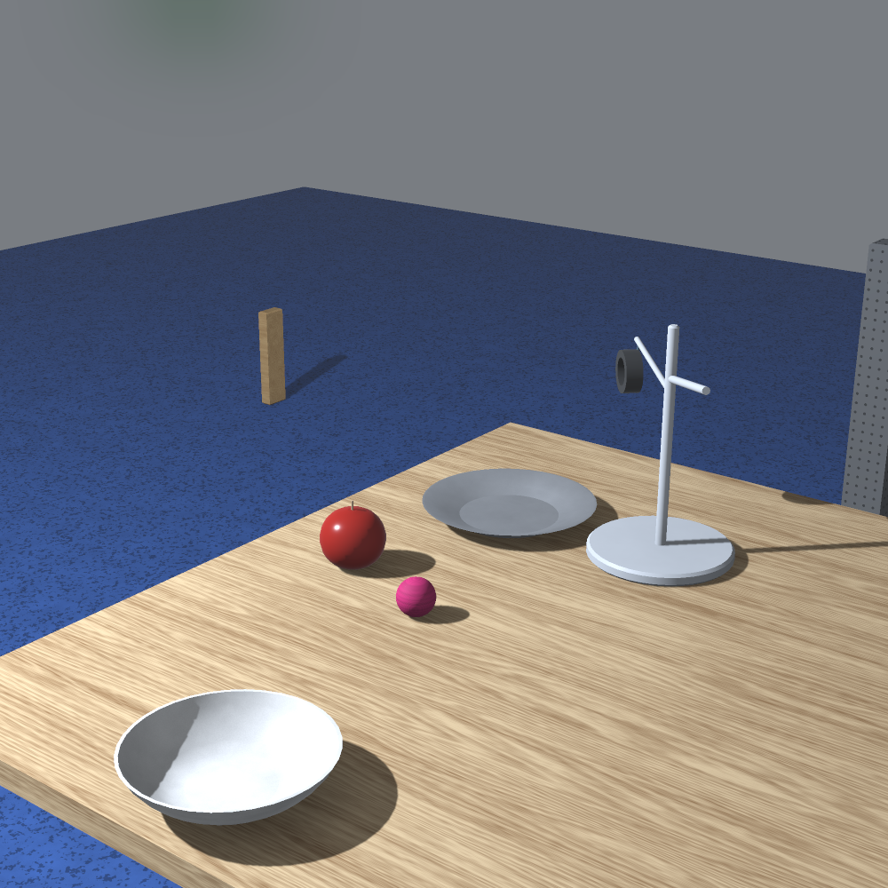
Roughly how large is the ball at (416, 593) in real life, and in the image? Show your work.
True span ≈ 3.9 cm
Edges: (416, 576), (416, 616)
Apparent span = 616 − 576 = 40 px
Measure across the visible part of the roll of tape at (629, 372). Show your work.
True span ≈ 4.7 cm
Edges: (629, 350), (629, 392)
Apparent span = 392 − 350 = 42 px
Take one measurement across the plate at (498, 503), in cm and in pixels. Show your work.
True span ≈ 19.7 cm
Edges: (423, 503), (596, 503)
Apparent span = 596 − 423 = 173 px
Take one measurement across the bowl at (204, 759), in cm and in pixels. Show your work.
True span ≈ 17.4 cm
Edges: (116, 771), (341, 743)
Apparent span = √((341 − 116)² + (771 − 743)²) = 227 px
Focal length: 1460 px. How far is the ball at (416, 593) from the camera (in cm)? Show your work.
Depth = focal length × true span ÷ apparent span = 1460 × 3.9 ÷ 40 = 142.3 cm
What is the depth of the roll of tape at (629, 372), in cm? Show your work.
Depth = focal length × true span ÷ apparent span = 1460 × 4.7 ÷ 42 = 163.4 cm
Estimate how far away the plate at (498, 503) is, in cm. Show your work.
Depth = focal length × true span ÷ apparent span = 1460 × 19.7 ÷ 173 = 166.3 cm
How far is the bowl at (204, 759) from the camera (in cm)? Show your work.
Depth = focal length × true span ÷ apparent span = 1460 × 17.4 ÷ 227 = 111.9 cm
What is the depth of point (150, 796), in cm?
111.6
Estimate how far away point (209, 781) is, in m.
1.16
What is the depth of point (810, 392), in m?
4.47
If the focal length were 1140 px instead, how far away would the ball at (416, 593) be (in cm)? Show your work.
Depth = focal length × true span ÷ apparent span = 1140 × 3.9 ÷ 40 = 111.2 cm
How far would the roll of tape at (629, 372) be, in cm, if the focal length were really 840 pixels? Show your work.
Depth = focal length × true span ÷ apparent span = 840 × 4.7 ÷ 42 = 94.0 cm
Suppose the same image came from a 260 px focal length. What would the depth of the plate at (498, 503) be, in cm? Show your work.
Depth = focal length × true span ÷ apparent span = 260 × 19.7 ÷ 173 = 29.6 cm
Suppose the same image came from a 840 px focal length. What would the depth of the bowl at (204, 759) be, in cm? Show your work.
Depth = focal length × true span ÷ apparent span = 840 × 17.4 ÷ 227 = 64.4 cm
